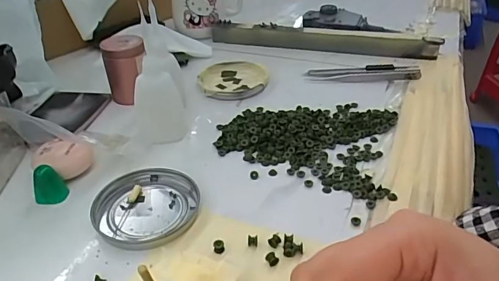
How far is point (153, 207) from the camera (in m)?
0.323
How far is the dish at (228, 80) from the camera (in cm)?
49.9
